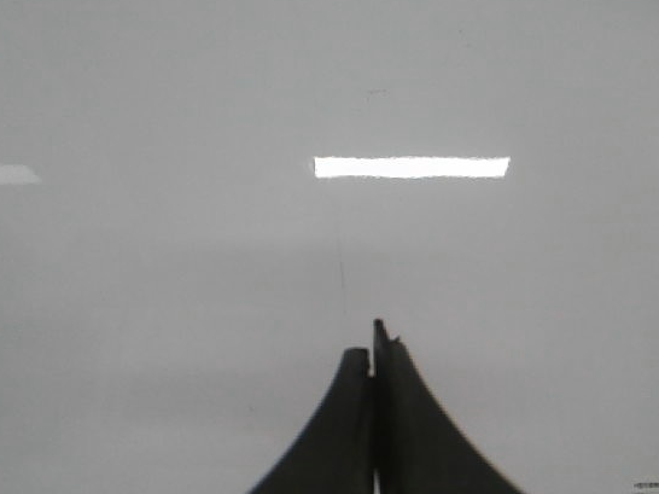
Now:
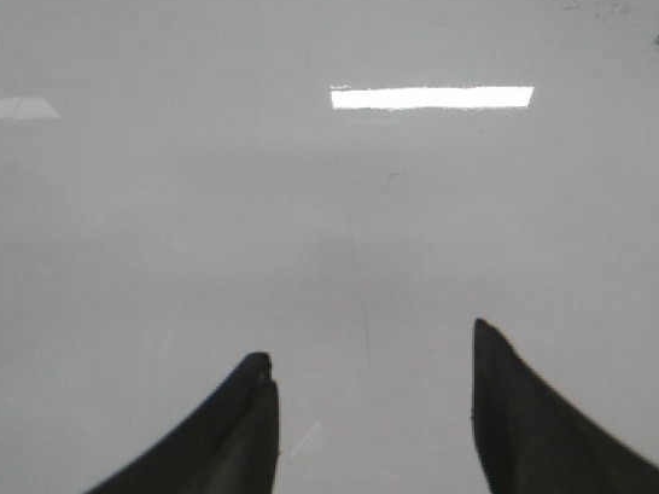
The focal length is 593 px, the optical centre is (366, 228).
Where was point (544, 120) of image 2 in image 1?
[535, 34]
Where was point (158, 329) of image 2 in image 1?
[106, 268]
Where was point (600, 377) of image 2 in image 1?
[605, 324]
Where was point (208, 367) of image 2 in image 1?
[161, 314]
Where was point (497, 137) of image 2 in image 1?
[485, 52]
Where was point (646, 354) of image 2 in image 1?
[655, 297]
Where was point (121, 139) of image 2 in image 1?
[76, 51]
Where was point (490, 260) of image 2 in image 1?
[480, 188]
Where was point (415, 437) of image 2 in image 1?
hidden
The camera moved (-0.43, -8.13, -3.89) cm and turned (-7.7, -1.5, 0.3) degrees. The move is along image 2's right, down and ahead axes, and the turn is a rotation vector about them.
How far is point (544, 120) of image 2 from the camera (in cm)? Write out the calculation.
Match in image 1: (535, 34)
Lens distortion: small
With the camera's turn undone = (535, 34) rotated by (7.7, 1.5, -0.3) degrees = (561, -62)
Disparity in y = -62 − 120 = -182 px
Pixels from centre = -62 − 228 = -290 px
Depth = (focal length × move down − pixels from centre × move ahead) ÷ disparity = (593 × (-8.13) − (-290) × (-3.89)) ÷ (-182) = (-4821.09 − 1128.1) ÷ (-182) = -5949.19 ÷ (-182) = 32.7 cm
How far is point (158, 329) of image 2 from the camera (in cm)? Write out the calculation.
Match in image 1: (106, 268)
Lens distortion: small
With the camera's turn undone = (106, 268) rotated by (7.7, 1.5, -0.3) degrees = (124, 189)
Disparity in y = 189 − 329 = -140 px
Pixels from centre = 189 − 228 = -39 px
Depth = (focal length × move down − pixels from centre × move ahead) ÷ disparity = (593 × (-8.13) − (-39) × (-3.89)) ÷ (-140) = (-4821.09 − 151.71) ÷ (-140) = -4972.8 ÷ (-140) = 35.5 cm
